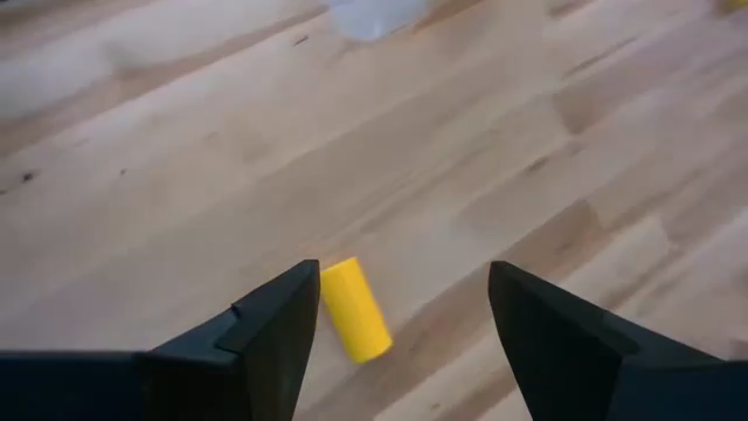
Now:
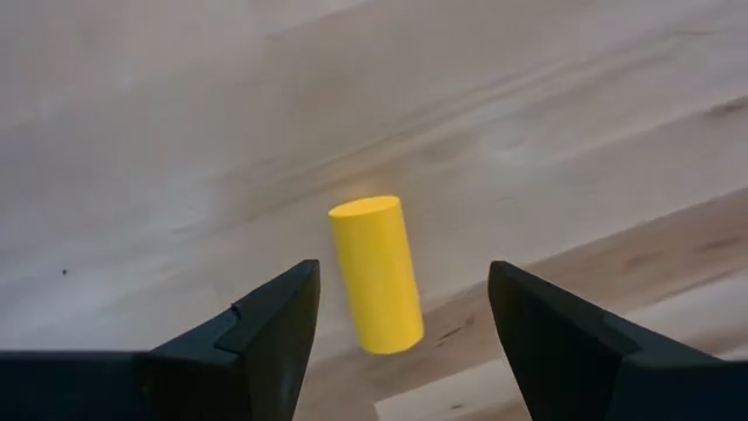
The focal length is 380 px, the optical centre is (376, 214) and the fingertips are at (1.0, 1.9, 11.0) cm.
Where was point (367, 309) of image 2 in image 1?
[348, 332]
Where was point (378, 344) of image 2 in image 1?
[359, 355]
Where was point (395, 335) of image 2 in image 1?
[371, 345]
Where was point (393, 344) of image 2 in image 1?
[370, 352]
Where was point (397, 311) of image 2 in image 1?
[369, 328]
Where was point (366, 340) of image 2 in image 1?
[351, 357]
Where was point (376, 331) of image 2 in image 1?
[357, 348]
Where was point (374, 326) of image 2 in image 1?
[355, 343]
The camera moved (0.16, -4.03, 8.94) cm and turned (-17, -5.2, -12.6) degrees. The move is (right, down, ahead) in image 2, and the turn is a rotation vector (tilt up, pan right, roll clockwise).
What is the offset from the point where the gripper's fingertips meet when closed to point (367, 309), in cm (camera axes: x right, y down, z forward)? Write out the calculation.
Same point in image 1: (348, 332)
Lens distortion: small
Without the rotation = (348, 332) rotated by (17, 5.2, 12.6) degrees = (371, 211)
Shift in y = 211 - 309 = -98 px
Pixels from centre = 211 - 214 = -3 px
Depth = (focal length * move down - pixels from centre * move ahead) / shift = (380 * (-4.03) - (-3) * 8.94) / (-98) = (-1531.4 - (-26.82)) / (-98) = -1504.58 / (-98) = 15.4 cm
Right of the camera = (x - centre x) * depth / focal length = (367 - 376) * 15.4 / 380 = -0.4 cm
Down from the camera = (y - centre y) * depth / focal length = (309 - 214) * 15.4 / 380 = 3.9 cm
Offset = (right, down, depth) - fingertips = (-0.4, 3.9, 15.4) - (1.0, 1.9, 11.0) = (-1.4, 2.0, 4.4) cm
Between the fingers? no
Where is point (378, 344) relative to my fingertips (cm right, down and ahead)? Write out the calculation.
Same point in image 1: (359, 355)
Lens distortion: small
Without the rotation = (359, 355) rotated by (17, 5.2, 12.6) degrees = (377, 234)
Shift in y = 234 - 344 = -110 px
Pixels from centre = 234 - 214 = 20 px
Depth = (focal length * move down - pixels from centre * move ahead) / shift = (380 * (-4.03) - 20 * 8.94) / (-110) = (-1531.4 - 178.8) / (-110) = -1710.2 / (-110) = 15.5 cm
Right of the camera = (x - centre x) * depth / focal length = (378 - 376) * 15.5 / 380 = 0.1 cm
Down from the camera = (y - centre y) * depth / focal length = (344 - 214) * 15.5 / 380 = 5.3 cm
Offset = (right, down, depth) - fingertips = (0.1, 5.3, 15.5) - (1.0, 1.9, 11.0) = (-0.9, 3.4, 4.5) cm
Between the fingers? no
